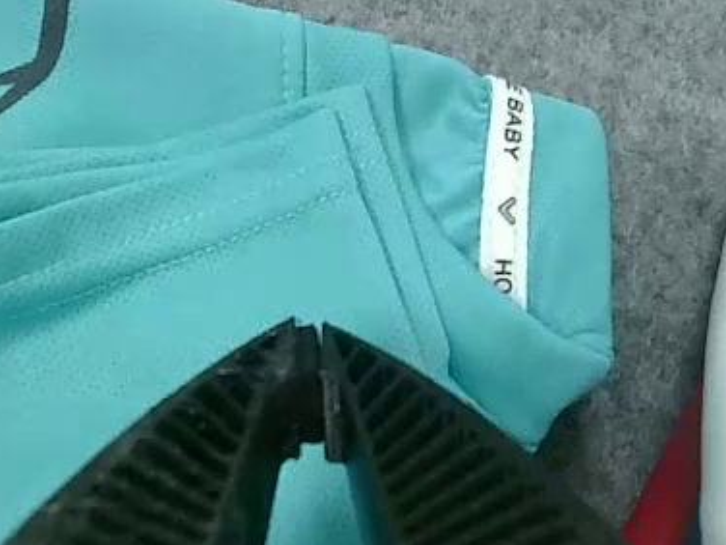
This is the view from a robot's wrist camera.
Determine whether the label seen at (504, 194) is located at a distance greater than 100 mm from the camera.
Yep

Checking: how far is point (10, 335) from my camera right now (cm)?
16 cm

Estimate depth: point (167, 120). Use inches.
7 in

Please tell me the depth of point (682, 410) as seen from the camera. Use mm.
205 mm

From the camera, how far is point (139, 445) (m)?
0.10 m

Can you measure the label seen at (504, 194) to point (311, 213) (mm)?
45 mm

